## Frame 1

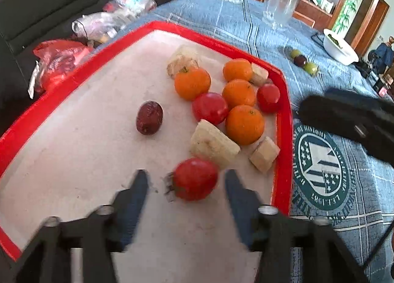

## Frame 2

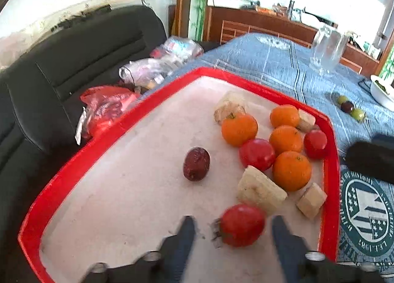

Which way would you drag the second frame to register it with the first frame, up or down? up
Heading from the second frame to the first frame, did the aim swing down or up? down
